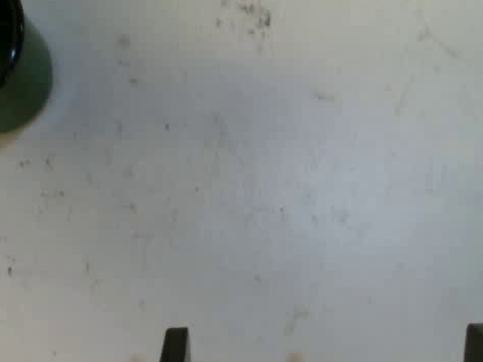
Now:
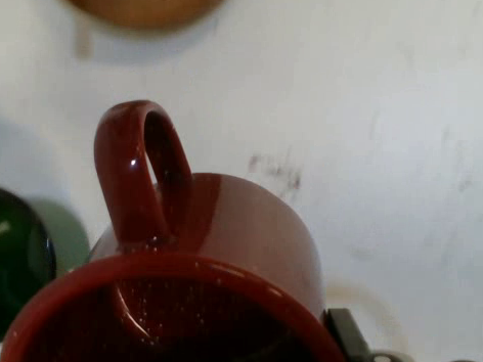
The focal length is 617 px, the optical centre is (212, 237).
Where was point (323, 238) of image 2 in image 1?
[288, 79]
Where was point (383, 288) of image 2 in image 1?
[340, 131]
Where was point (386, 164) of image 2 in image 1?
[352, 12]
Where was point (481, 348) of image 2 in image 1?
[428, 193]
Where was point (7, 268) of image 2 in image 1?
out of view
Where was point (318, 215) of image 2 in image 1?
[285, 56]
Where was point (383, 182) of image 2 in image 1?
[348, 29]
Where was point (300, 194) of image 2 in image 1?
[269, 35]
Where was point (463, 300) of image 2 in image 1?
[414, 146]
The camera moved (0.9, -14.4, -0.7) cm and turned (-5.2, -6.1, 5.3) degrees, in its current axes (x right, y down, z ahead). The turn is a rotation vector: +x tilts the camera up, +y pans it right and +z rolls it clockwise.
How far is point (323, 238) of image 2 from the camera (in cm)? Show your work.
In image 1: (288, 79)
Lens distortion: small
Without the rotation = (288, 79) rotated by (5.2, 6.1, -5.3) degrees = (341, 4)
Parallax in y = 4 − 238 = -234 px
Pixels from centre = 4 − 237 = -233 px
Depth = (focal length × move down − pixels from centre × move ahead) / parallax = (617 × (-14.4) − (-233) × (-0.7)) / (-234) = (-8884.8 − 163.1) / (-234) = -9047.9 / (-234) = 38.7 cm
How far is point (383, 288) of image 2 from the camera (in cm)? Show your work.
In image 1: (340, 131)
Lens distortion: small
Without the rotation = (340, 131) rotated by (5.2, 6.1, -5.3) degrees = (400, 53)
Parallax in y = 53 − 288 = -235 px
Pixels from centre = 53 − 237 = -184 px
Depth = (focal length × move down − pixels from centre × move ahead) / parallax = (617 × (-14.4) − (-184) × (-0.7)) / (-235) = (-8884.8 − 128.8) / (-235) = -9013.6 / (-235) = 38.4 cm
